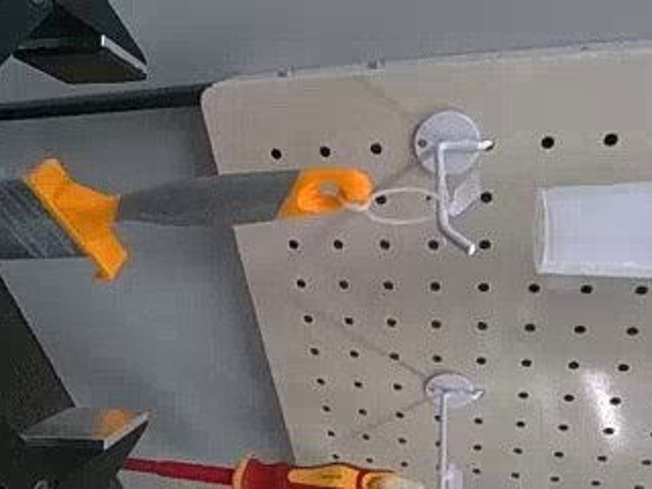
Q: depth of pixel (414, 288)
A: 27.0cm.
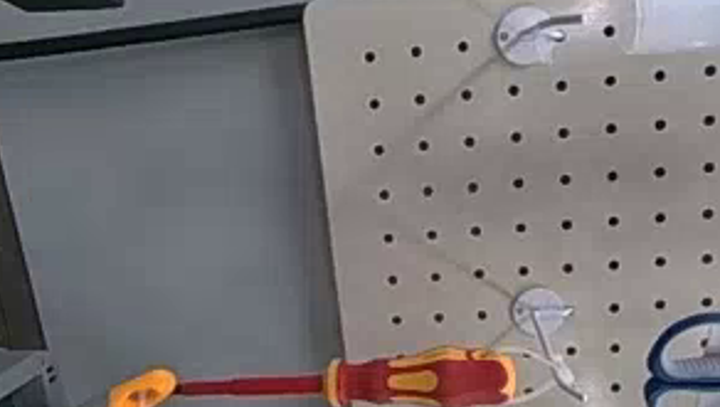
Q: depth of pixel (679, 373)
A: 24.9cm.
